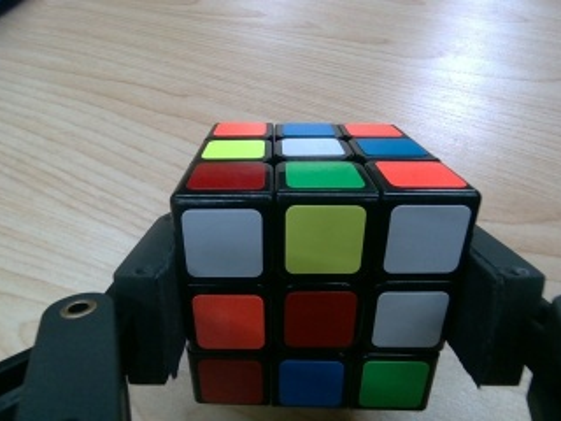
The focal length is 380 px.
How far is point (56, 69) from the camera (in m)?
0.217
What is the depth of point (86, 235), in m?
0.151
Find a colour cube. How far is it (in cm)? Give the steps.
Pixel: (323, 214)
Endpoints: (177, 260), (459, 268)
Size in pixels = sqrt((459 - 177)^2 + (268 - 260)^2) = 282 px
True size ≈ 5.4 cm
Depth = focal length * true size / size in pixels = 380 * 5.4 / 282 = 7.3 cm
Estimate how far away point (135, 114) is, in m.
0.193
